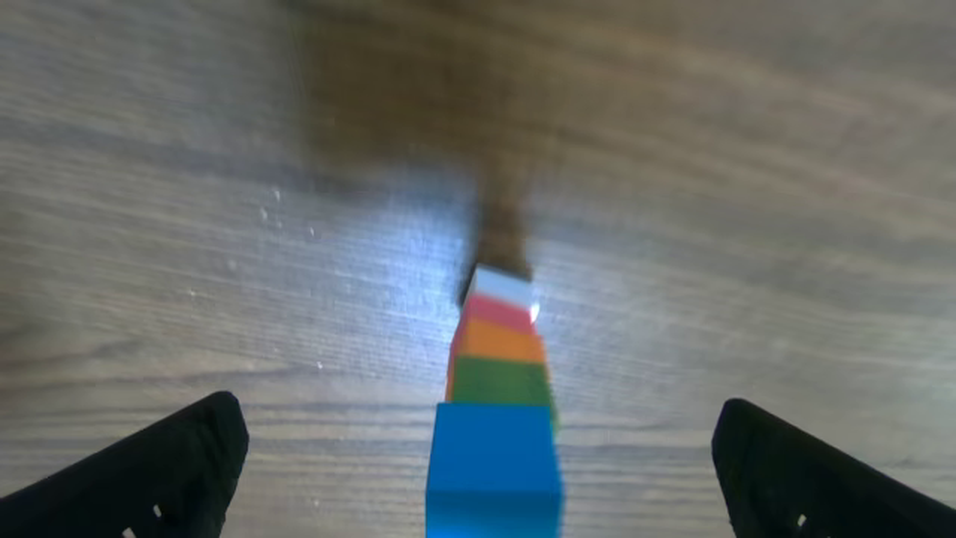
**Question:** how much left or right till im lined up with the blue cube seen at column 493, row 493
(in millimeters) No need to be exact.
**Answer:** 3 mm right

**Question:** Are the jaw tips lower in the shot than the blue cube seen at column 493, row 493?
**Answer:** no

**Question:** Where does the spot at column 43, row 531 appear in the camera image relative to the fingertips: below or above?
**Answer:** below

